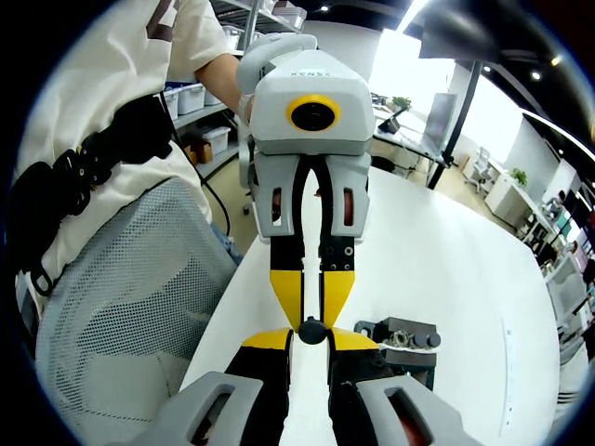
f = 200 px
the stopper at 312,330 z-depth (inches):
5
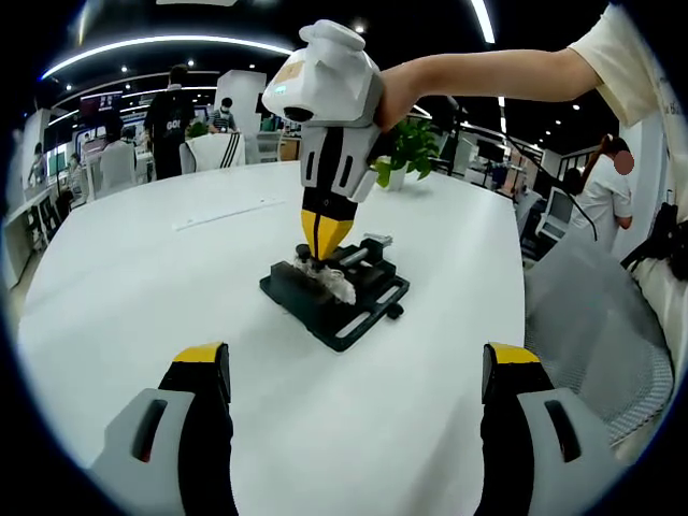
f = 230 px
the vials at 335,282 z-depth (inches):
9
